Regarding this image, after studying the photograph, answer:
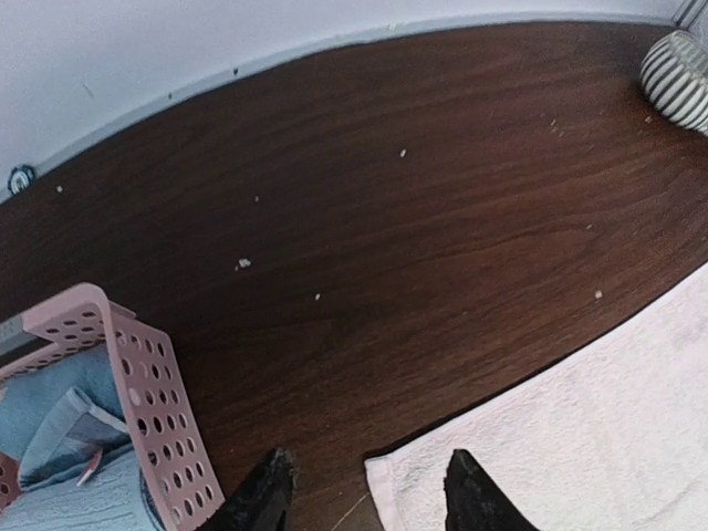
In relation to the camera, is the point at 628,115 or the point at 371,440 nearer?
the point at 371,440

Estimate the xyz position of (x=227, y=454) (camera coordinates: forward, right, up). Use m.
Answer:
(0.204, -0.085, -0.111)

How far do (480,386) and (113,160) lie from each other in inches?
13.48

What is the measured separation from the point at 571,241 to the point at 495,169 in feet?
0.259

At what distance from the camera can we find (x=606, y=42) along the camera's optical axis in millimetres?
324

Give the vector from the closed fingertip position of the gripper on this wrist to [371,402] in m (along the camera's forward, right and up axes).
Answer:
(0.122, 0.004, -0.022)

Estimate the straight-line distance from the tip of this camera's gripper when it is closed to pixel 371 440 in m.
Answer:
0.124

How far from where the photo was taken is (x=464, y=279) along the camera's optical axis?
9.35 inches

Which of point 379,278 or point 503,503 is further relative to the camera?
point 379,278

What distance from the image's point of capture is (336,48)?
11.84 inches

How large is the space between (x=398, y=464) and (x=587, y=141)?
0.987 feet

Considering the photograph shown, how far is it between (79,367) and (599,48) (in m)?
0.561

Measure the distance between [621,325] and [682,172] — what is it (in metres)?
0.199

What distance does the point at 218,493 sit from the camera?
0.187 m

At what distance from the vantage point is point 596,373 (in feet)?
0.713

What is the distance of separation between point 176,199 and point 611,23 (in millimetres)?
552

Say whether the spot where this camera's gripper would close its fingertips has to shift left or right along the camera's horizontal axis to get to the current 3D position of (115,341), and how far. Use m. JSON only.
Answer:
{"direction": "left", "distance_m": 0.114}

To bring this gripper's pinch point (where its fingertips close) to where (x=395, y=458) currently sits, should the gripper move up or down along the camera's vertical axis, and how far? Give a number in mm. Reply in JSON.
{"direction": "down", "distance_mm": 56}

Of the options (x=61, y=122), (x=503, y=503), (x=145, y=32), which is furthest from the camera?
(x=61, y=122)

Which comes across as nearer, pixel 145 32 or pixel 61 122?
pixel 145 32

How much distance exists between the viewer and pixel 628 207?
0.256m

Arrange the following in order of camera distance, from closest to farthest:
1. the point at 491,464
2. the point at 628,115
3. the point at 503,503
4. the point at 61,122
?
the point at 503,503 < the point at 491,464 < the point at 61,122 < the point at 628,115

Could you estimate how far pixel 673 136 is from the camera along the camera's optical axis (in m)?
0.284

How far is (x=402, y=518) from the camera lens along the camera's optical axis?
0.193 meters

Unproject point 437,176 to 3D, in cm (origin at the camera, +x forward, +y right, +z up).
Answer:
(25.9, 5.4, 7.2)

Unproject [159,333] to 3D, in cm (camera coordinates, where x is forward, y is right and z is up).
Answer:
(20.8, -12.8, -3.6)

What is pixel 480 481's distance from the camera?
71 mm
